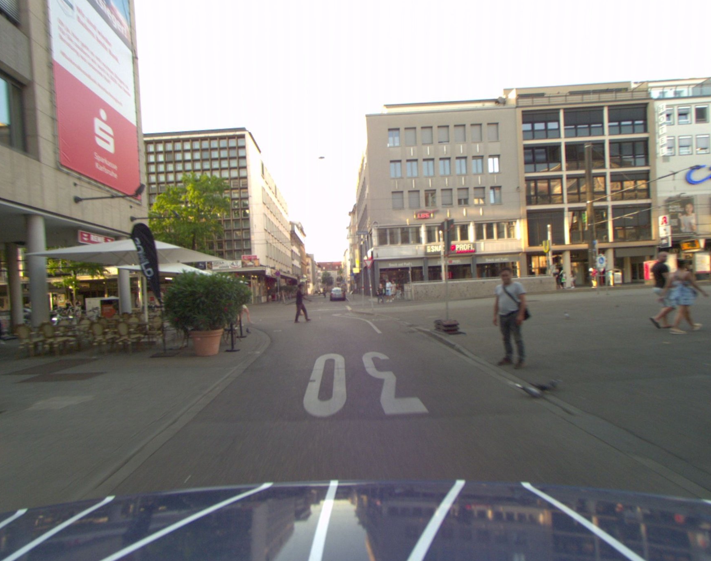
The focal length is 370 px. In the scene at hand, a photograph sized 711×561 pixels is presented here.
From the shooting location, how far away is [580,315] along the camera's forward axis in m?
12.9

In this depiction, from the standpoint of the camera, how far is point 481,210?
1527 inches

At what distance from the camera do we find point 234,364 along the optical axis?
799 centimetres

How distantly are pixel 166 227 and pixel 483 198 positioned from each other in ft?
100

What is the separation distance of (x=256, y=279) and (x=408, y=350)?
33.3m

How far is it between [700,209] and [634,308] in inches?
1432

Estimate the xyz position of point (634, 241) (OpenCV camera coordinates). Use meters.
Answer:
(27.77, -3.83, 39.31)

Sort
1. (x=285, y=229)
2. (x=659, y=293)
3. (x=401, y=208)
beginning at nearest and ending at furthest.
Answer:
(x=659, y=293)
(x=401, y=208)
(x=285, y=229)

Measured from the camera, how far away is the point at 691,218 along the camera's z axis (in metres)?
39.7

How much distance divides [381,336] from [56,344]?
844 cm

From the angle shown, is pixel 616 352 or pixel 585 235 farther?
pixel 585 235

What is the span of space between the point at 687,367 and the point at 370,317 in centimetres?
1218

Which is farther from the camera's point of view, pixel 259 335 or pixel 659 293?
pixel 259 335

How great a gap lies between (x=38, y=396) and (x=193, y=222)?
28.5 meters

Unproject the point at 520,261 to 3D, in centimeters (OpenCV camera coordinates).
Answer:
(1664, -186, 3927)

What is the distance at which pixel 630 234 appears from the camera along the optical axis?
39716 millimetres

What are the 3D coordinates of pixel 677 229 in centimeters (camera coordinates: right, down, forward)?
(3204, -505, 3957)

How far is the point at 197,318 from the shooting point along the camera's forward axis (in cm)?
780

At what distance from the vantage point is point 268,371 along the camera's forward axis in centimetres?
737

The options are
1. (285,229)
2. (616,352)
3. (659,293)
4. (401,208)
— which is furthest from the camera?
(285,229)

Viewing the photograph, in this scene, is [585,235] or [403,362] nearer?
[403,362]

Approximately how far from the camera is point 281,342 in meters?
11.2

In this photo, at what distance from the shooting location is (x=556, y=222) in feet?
129
